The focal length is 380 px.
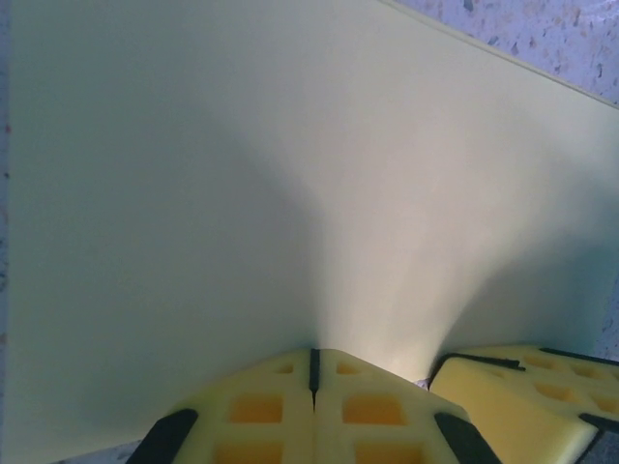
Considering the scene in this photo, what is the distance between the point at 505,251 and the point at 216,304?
9.3 cm

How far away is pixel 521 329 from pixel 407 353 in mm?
56

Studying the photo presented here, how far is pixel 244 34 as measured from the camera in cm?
6.7

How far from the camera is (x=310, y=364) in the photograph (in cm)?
8.0

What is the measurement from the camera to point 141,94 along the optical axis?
6.1cm

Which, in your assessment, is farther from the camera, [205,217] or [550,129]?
[550,129]

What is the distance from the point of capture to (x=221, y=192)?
0.07 metres

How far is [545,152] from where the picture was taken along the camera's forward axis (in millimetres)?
117

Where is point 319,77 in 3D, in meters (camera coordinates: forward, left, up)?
(0.075, -0.002, 0.031)

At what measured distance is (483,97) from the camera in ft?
0.32

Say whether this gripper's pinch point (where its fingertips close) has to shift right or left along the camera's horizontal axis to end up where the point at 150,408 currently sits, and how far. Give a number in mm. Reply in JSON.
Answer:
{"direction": "left", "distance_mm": 33}

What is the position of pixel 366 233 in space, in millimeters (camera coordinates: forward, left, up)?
(92, -14, 0)

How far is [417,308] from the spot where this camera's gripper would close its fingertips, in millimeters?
35

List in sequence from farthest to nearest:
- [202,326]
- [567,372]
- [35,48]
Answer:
[567,372], [202,326], [35,48]

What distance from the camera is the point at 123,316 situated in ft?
0.23

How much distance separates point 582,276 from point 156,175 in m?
0.16

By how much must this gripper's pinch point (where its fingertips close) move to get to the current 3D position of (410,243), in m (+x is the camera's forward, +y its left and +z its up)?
(0.007, -0.025, 0.031)

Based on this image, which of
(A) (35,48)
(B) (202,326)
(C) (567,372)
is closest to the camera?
(A) (35,48)

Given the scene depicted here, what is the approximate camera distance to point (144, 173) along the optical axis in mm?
65

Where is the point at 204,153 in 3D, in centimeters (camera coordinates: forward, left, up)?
(6.9, 1.9, 1.4)

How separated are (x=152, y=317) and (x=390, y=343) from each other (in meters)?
0.06

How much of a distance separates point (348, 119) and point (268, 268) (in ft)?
0.12

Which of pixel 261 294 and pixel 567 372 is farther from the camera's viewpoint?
pixel 567 372

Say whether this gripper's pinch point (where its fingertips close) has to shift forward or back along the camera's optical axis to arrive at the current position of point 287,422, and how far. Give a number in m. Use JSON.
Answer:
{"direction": "back", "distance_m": 0.032}

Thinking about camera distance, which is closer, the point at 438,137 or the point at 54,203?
the point at 54,203

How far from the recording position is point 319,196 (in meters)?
0.08

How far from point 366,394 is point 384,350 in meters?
0.04
